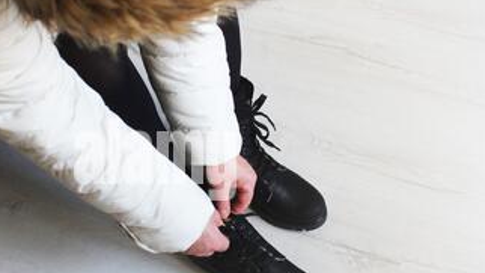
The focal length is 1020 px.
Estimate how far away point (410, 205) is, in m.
1.68
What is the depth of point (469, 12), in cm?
187.8
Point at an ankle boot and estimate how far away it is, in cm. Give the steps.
Position in the image: (274, 177)
Endpoints: (237, 89), (303, 230)
Span in the image = √((303 − 237)² + (230 − 89)²) = 156 px
Physical span ≈ 25.0 cm
Distance from the camera = focal length × physical span ÷ span in the image = 1020 × 25.0 ÷ 156 = 163.5 cm
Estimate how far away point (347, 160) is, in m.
1.72
